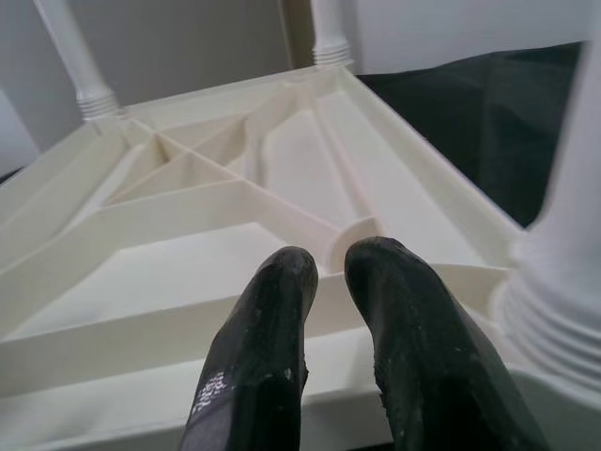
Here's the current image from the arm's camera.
Query: need distance point (x=123, y=109) to point (x=276, y=356)
In mm, please.
Result: 497 mm
Query: How far are point (x=475, y=328) and point (x=517, y=334) from each other (mm)?
Result: 51 mm
Query: Seen from the camera, which is farther off, point (x=442, y=323) or point (x=101, y=94)?
Result: point (x=101, y=94)
Query: Which has more distance from the camera: point (x=123, y=109) or point (x=475, y=328)?
Result: point (x=123, y=109)
Query: Estimate the distance between the camera and point (x=517, y=334). In mm, please.
Result: 103 mm
Query: At what distance from the camera does point (x=77, y=43) appear (mm)?
Result: 455 mm
Query: Would point (x=276, y=356) be more than 100 mm from the camera in this shot?
Result: no
Query: Measure the straight-line distance from point (x=442, y=323) to point (x=77, y=43). In mm, please.
Result: 542 mm
